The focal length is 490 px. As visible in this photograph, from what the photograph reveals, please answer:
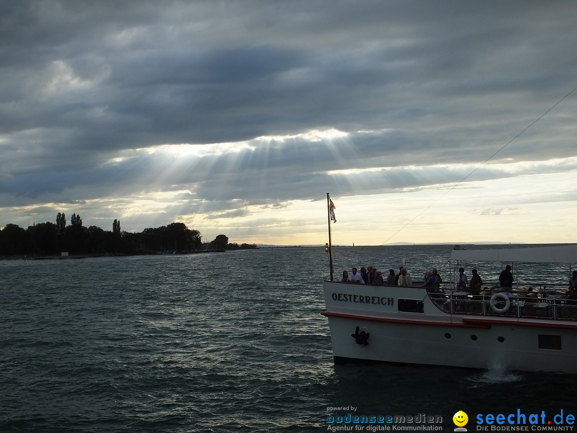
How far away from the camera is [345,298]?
59.9ft

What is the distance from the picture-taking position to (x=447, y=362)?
667 inches

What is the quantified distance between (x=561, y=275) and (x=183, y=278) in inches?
2013

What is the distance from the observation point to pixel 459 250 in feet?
57.8

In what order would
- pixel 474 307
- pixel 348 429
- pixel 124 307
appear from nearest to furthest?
pixel 348 429
pixel 474 307
pixel 124 307

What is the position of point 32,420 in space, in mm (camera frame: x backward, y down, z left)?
(-14672, 6098, 7645)

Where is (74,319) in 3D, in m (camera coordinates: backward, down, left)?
(-33.97, 7.11, 14.78)

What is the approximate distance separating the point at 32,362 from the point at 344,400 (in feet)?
47.0

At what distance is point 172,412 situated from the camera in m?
15.0

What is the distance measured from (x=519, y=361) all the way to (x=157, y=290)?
45279mm

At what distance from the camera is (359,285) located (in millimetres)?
18078

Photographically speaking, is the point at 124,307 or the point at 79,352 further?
the point at 124,307

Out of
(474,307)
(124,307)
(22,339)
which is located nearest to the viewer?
(474,307)

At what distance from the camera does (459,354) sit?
1675 cm

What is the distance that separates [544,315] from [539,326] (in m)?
0.68

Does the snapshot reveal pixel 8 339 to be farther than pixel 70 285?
No

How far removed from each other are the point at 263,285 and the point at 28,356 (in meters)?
35.7

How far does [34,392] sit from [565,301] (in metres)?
18.5

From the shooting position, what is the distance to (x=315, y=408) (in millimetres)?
15016

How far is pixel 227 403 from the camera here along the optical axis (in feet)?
51.4

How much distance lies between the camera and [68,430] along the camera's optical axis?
13984 mm

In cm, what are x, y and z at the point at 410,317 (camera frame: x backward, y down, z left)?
(-1716, 351, -426)

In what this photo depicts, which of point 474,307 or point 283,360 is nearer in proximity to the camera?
point 474,307
